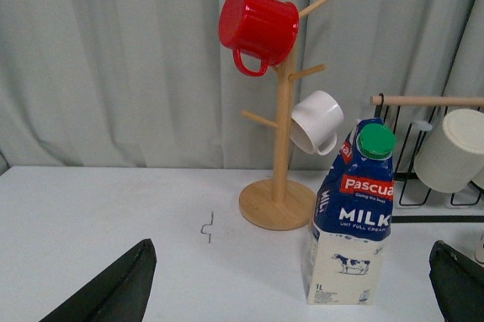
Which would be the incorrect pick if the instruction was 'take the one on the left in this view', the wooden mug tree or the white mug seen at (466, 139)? the white mug
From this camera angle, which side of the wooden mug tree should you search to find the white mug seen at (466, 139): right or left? right
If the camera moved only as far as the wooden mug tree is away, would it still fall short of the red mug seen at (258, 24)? no
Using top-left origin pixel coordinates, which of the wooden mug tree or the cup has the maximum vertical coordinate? the wooden mug tree
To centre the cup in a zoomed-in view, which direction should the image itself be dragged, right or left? left
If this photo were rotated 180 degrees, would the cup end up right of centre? no
